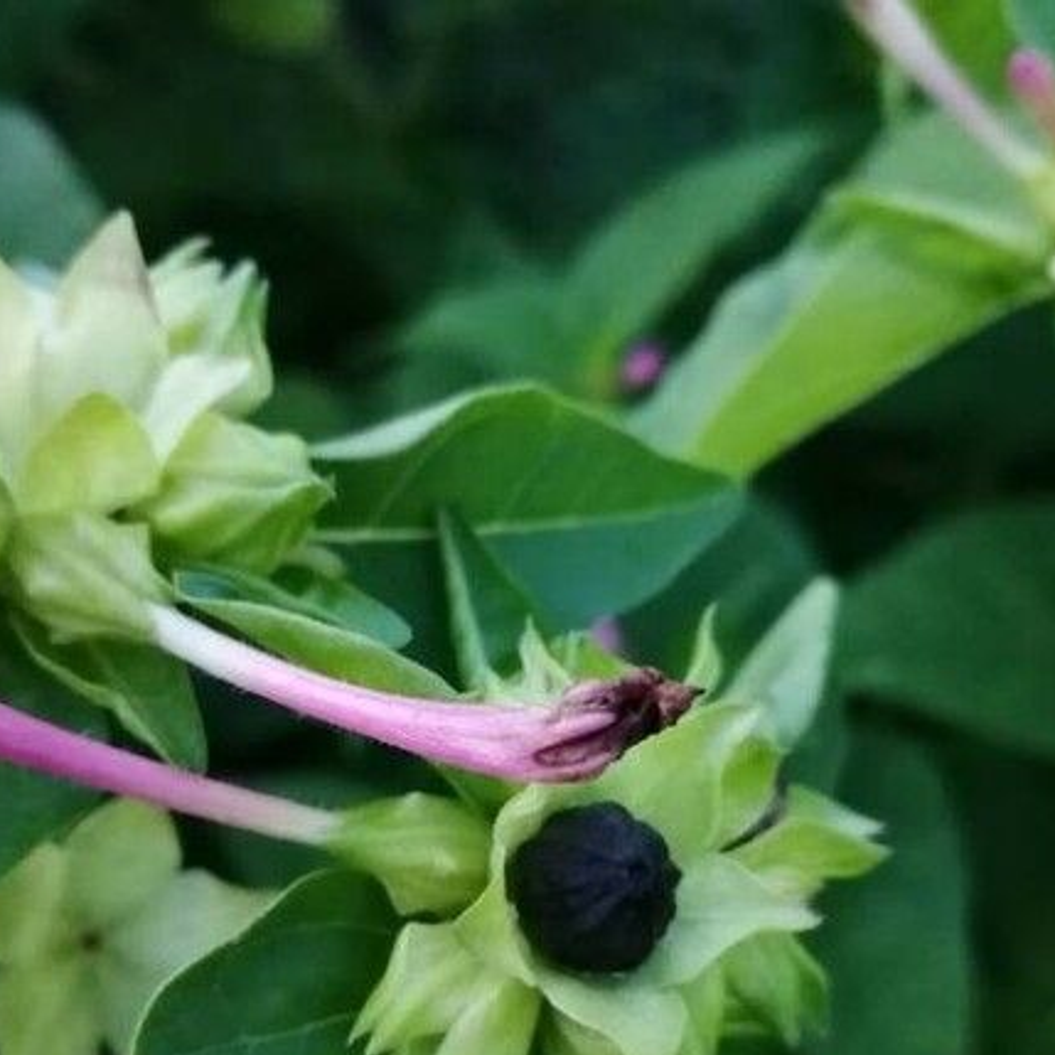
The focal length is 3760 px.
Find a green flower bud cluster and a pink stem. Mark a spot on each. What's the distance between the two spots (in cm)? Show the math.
Green flower bud cluster: at (606, 928), depth ≈ 15.4 cm
Pink stem: at (443, 724), depth ≈ 14.5 cm
Difference in the image plane ≈ 1.0 cm
Depth difference = 15.4 − 14.5 = 0.9 cm
Total distance = √(difference in the image plane² + depth difference²) = √(1.0² + 0.9²) = 1.3 cm
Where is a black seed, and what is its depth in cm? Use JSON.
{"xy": [593, 889], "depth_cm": 15.3}
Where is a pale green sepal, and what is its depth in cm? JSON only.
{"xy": [94, 945], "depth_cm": 18.1}
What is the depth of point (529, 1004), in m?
0.159
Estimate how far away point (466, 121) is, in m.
0.300
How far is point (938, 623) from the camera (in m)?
0.236
